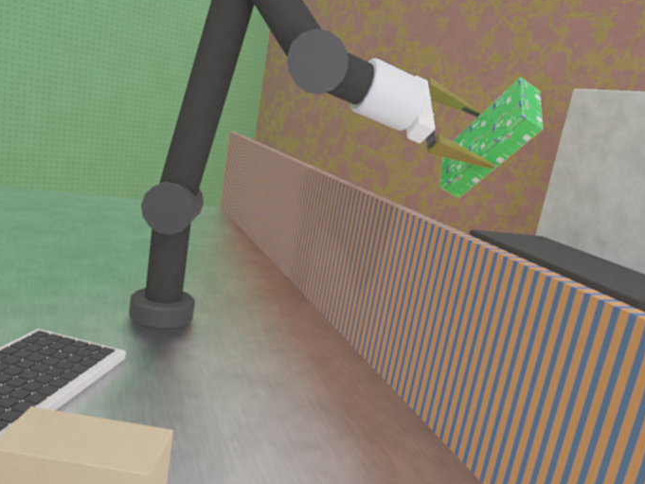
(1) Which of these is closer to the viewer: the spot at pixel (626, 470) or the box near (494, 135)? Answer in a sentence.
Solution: The spot at pixel (626, 470) is nearer the lens.
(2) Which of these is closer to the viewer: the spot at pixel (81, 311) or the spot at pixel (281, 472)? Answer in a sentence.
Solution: The spot at pixel (281, 472) is nearer the lens.
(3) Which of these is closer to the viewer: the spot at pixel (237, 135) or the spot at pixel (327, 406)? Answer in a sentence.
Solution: The spot at pixel (327, 406) is nearer the lens.
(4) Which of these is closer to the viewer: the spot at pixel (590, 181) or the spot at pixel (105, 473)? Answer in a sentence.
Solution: The spot at pixel (105, 473) is nearer the lens.
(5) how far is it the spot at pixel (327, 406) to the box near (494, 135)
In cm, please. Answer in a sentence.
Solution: It comes to 43.8 cm.
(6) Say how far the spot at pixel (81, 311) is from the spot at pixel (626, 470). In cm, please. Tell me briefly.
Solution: Straight line: 75.3 cm.
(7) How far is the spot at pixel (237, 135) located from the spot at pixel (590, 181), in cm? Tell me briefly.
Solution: About 113.7 cm, straight-line.
